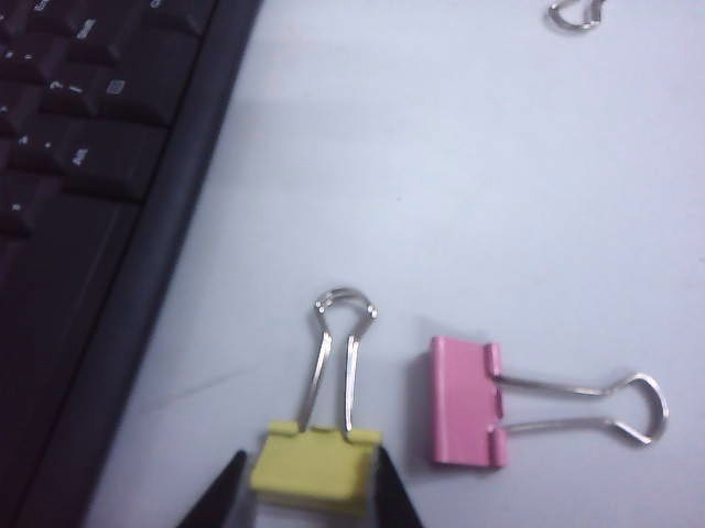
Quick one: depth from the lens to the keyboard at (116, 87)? About 13.2 cm.
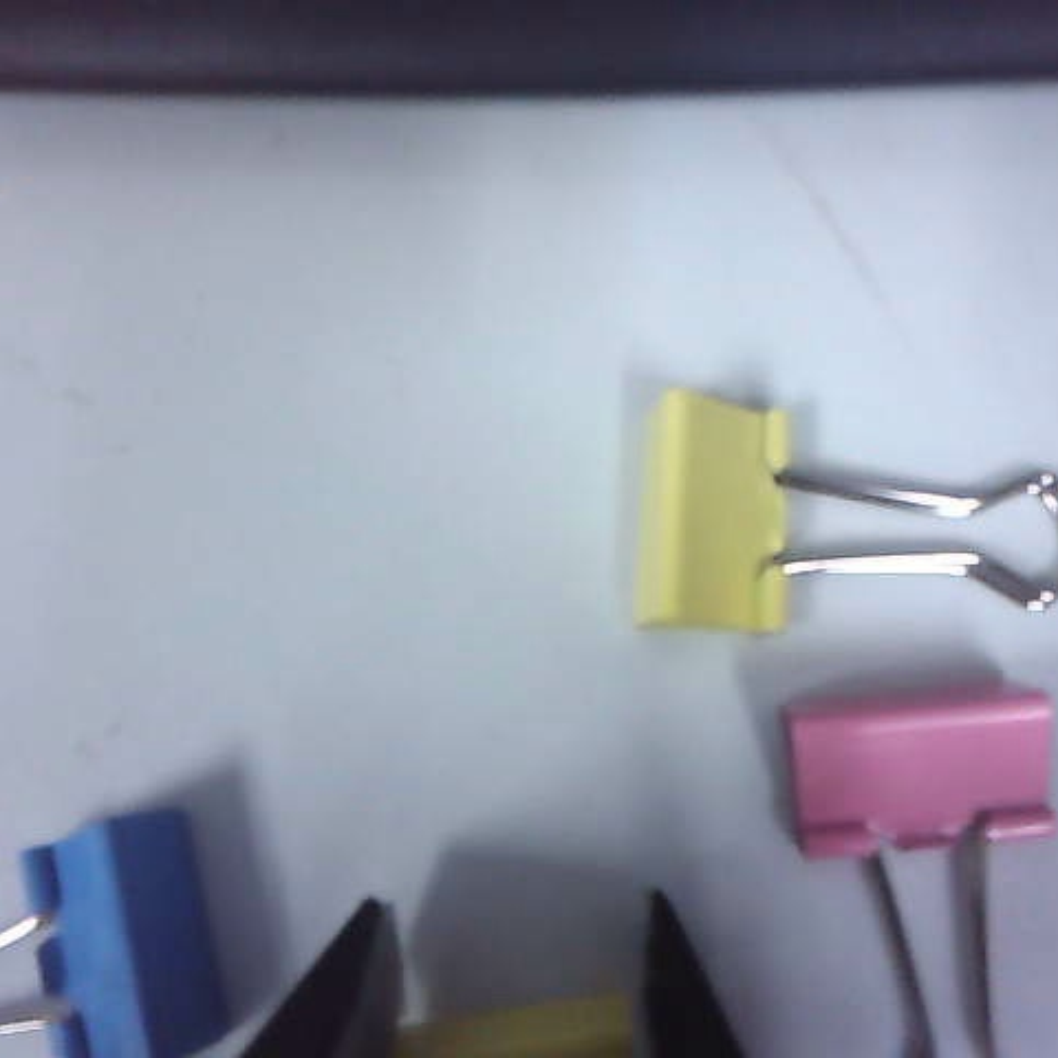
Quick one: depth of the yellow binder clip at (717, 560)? About 9.9 cm.
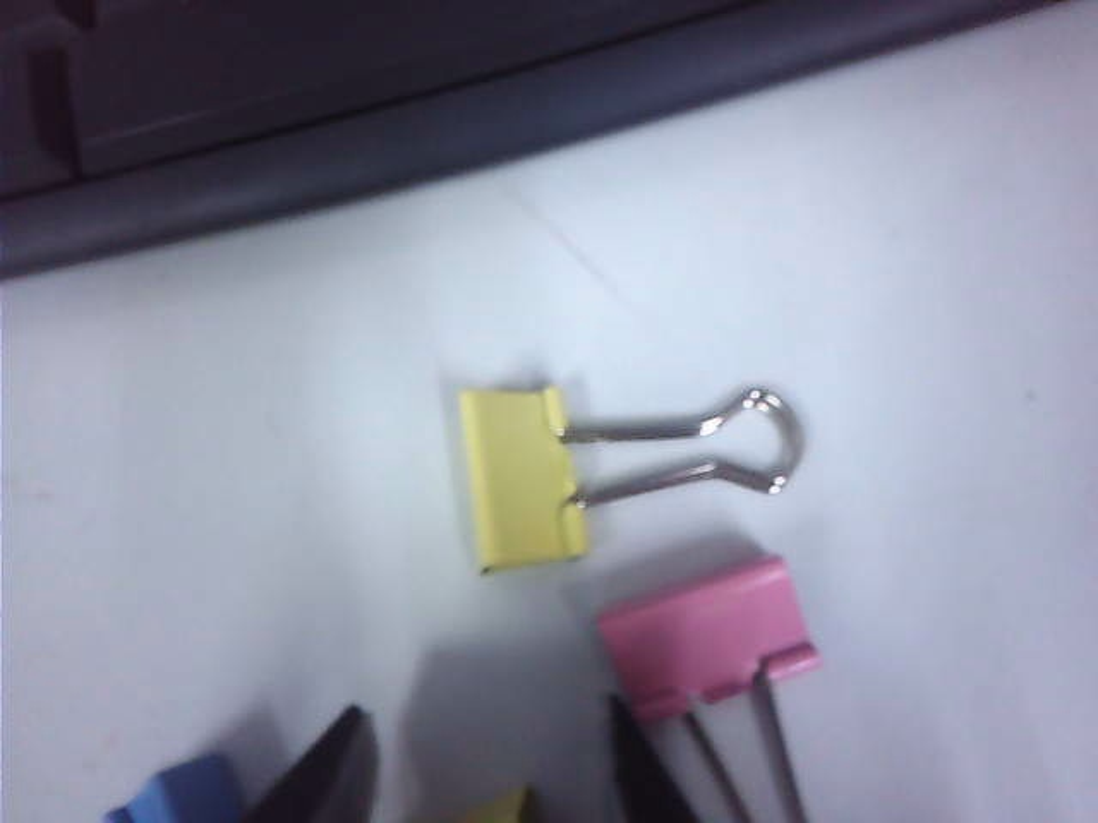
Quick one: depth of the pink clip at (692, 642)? About 9.4 cm.
